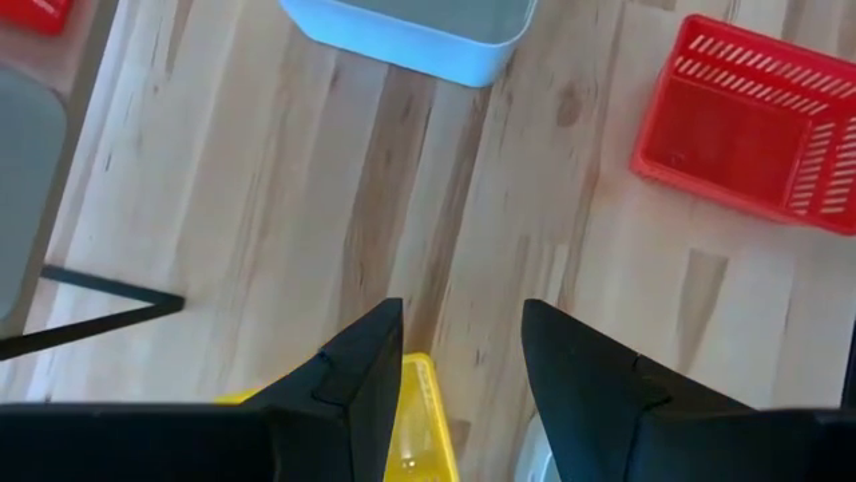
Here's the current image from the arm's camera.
<question>To set a sponge in the same half of the image as the red basket @ [746, 138], should the robot put it in the right or left half?</question>
<answer>right</answer>
<question>Dragging the red basket @ [746, 138] to the left in the image: toward the centre or away from the centre?</question>
<answer>toward the centre</answer>
